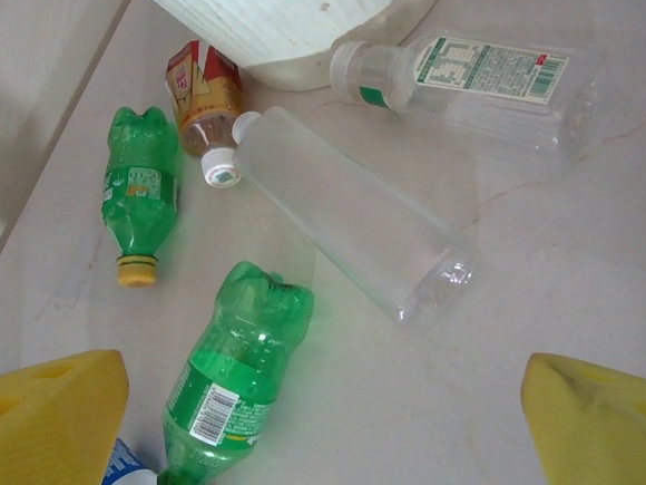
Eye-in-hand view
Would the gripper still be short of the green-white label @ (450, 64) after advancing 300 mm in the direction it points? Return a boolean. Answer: False
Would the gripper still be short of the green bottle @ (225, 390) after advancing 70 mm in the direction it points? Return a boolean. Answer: True
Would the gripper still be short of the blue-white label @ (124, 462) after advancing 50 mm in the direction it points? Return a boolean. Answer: True
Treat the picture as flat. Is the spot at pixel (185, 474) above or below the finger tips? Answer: Below
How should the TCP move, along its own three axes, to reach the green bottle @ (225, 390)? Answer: Left by 0.06 m, down by 0.13 m, forward by 0.11 m
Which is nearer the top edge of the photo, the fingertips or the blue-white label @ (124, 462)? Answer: The fingertips
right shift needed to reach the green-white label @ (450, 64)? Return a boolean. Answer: True
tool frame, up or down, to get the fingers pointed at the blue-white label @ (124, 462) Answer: Down
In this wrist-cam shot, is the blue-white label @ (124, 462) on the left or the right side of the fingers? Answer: Left
